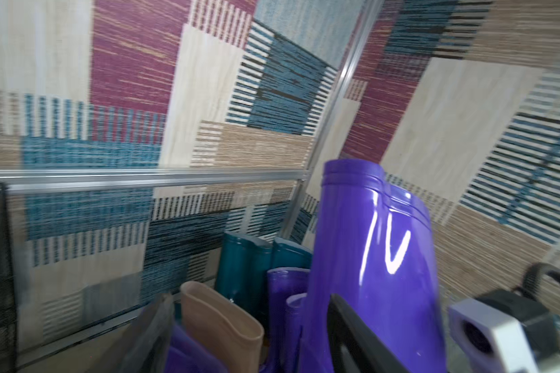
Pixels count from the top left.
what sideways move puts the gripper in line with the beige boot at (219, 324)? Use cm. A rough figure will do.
Left by 5 cm.
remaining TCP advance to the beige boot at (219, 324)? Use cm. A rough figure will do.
15 cm.
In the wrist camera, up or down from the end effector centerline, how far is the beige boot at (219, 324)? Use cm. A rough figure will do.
Down by 25 cm.
